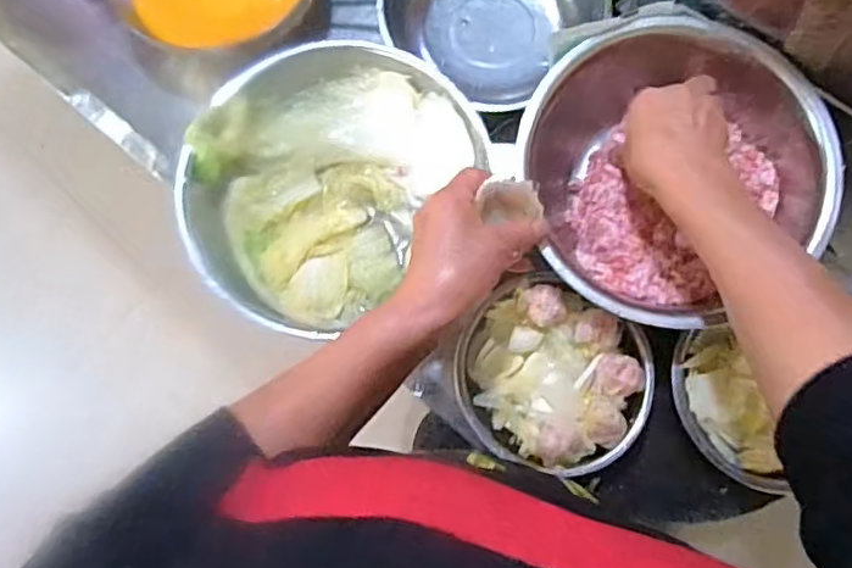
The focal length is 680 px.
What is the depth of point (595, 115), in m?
0.494
